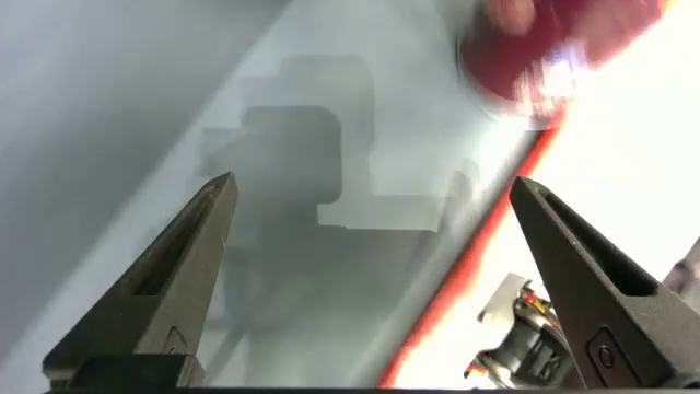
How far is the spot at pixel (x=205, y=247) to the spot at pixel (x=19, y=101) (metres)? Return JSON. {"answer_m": 0.183}
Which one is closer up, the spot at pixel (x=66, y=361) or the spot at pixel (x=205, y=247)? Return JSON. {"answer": "spot at pixel (x=66, y=361)"}
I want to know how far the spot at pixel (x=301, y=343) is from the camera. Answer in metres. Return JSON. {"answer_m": 0.163}
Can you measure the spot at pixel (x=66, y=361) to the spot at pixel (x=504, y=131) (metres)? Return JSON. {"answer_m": 0.179}
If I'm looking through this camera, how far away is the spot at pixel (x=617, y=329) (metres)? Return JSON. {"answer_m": 0.076}
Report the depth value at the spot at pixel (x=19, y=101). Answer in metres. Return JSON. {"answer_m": 0.195}
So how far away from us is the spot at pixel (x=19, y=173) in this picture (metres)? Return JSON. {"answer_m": 0.187}
